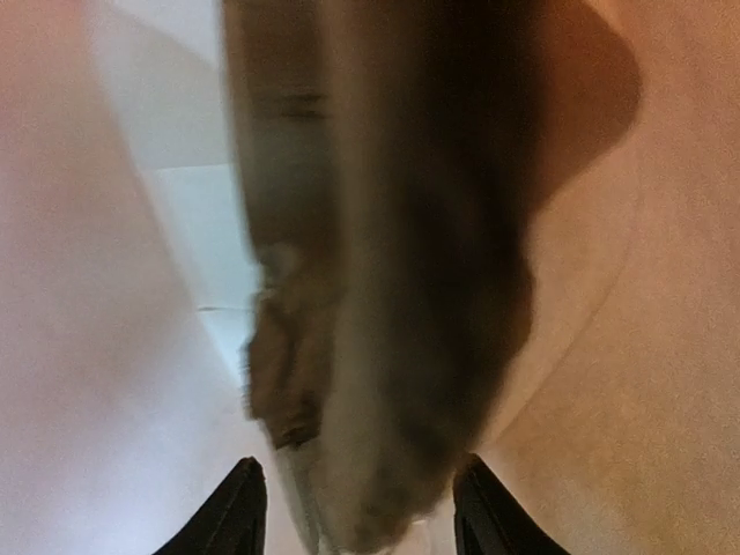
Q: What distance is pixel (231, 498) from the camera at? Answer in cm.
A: 7.4 cm
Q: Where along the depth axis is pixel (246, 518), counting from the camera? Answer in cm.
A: 8.1 cm
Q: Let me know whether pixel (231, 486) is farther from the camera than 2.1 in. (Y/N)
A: Y
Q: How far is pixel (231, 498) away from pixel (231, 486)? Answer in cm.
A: 0.5 cm
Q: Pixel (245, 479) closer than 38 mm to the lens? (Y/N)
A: N
